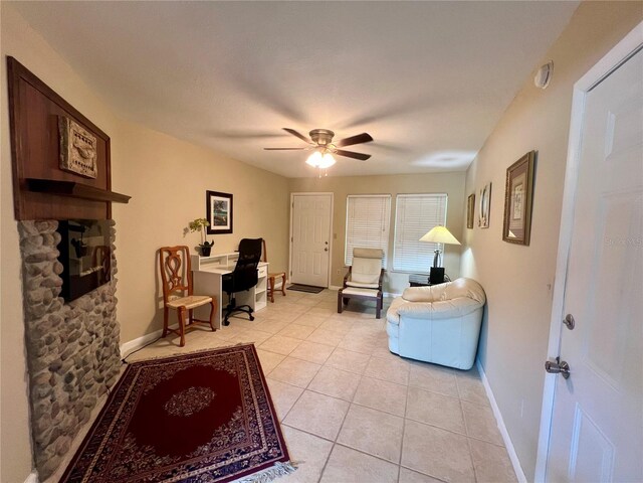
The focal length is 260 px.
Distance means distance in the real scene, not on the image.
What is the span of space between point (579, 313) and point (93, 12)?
2.58 m

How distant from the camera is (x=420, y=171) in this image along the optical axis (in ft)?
15.6

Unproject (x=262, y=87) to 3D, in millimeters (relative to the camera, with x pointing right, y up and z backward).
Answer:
(-434, 1140, -1896)

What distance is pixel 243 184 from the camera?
445 cm

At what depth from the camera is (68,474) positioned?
4.78 ft

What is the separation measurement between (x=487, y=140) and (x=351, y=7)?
7.76 ft

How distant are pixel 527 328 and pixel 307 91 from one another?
2124 mm

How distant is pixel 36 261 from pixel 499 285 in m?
3.06

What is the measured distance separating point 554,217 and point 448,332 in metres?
1.65

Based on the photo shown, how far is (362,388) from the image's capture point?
2.27 meters

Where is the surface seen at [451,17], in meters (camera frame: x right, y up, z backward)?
(0.62, 1.06, -1.22)

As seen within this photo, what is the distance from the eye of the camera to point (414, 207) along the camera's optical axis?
495 centimetres

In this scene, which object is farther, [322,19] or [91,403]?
[91,403]

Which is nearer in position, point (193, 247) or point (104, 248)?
point (104, 248)

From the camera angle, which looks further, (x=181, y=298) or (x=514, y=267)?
(x=181, y=298)

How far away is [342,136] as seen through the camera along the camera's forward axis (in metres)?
2.86

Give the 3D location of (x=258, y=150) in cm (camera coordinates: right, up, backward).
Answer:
(-88, 128, -361)

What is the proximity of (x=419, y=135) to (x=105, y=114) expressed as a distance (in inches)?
120

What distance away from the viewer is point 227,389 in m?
2.20

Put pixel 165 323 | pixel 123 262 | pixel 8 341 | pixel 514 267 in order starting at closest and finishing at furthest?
pixel 8 341, pixel 514 267, pixel 123 262, pixel 165 323

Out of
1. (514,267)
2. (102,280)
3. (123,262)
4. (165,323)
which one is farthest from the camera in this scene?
(165,323)

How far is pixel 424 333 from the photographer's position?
2625mm

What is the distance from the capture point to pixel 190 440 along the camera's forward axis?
5.53ft
